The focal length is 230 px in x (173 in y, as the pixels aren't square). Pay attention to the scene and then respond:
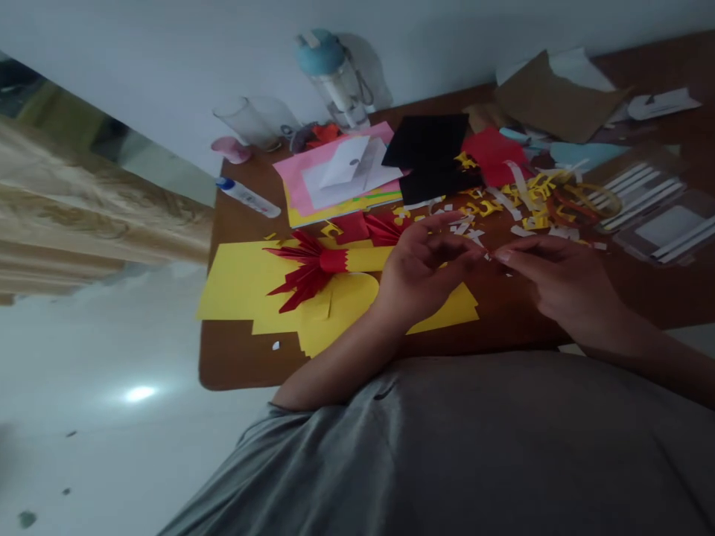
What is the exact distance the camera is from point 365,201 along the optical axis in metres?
0.492

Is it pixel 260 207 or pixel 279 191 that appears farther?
pixel 279 191

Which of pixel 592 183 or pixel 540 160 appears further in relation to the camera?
pixel 540 160

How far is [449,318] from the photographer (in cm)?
34.8

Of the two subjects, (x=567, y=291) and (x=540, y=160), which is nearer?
(x=567, y=291)

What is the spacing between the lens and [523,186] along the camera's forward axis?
1.154ft

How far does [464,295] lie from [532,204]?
245 millimetres

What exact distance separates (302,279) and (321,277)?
31 mm

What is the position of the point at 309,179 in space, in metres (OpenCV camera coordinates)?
(-0.101, -0.261, 0.565)

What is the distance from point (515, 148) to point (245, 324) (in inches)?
25.97

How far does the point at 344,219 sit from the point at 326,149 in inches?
9.40

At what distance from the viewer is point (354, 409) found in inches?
9.21

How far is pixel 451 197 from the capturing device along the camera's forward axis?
16.43 inches

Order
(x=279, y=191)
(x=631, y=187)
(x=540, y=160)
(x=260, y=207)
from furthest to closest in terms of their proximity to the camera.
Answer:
(x=279, y=191) > (x=260, y=207) > (x=540, y=160) > (x=631, y=187)

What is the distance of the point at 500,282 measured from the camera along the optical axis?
0.351m

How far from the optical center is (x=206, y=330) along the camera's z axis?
0.530 metres

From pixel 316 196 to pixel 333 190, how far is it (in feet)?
0.139

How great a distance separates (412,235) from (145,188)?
3.007ft

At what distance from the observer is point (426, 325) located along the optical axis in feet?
1.180

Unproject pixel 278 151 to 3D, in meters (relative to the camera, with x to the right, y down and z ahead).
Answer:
(-0.190, -0.392, 0.659)

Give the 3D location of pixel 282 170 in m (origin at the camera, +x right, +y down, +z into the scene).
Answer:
(-0.163, -0.296, 0.593)

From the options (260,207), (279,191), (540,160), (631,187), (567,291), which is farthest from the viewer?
(279,191)

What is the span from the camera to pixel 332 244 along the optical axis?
18.77 inches
